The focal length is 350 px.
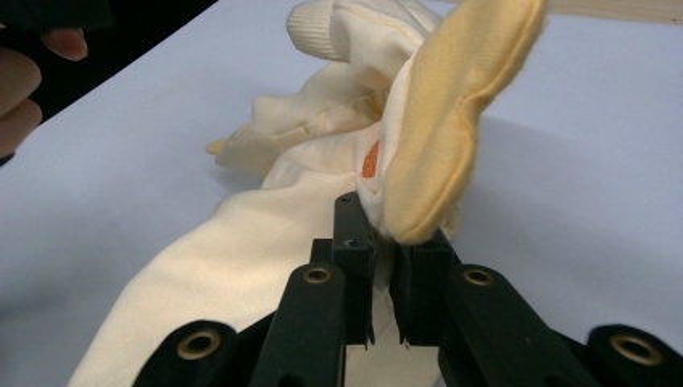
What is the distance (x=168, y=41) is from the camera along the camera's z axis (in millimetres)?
485

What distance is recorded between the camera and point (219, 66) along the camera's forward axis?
40.0 cm

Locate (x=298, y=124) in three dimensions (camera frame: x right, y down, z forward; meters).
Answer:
(-0.022, -0.036, 0.187)

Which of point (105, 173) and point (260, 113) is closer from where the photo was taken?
point (260, 113)

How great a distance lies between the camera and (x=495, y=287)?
6.6 cm

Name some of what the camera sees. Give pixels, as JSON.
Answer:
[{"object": "yellow ear", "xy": [450, 121]}]

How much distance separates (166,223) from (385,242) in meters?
0.236

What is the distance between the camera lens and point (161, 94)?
15.77 inches

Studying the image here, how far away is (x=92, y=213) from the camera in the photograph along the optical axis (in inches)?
12.09

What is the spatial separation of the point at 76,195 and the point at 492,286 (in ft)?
1.259

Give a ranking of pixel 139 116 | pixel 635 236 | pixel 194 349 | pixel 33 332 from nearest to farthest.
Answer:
1. pixel 194 349
2. pixel 635 236
3. pixel 33 332
4. pixel 139 116

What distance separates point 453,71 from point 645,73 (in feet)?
0.818

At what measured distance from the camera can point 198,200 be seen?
0.277 meters

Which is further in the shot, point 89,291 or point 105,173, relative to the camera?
point 105,173

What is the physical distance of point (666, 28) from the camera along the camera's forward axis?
0.248 meters

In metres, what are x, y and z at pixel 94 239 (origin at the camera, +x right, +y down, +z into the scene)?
(-0.203, 0.038, 0.286)

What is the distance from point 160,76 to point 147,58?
0.228 ft

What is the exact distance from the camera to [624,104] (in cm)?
22.1
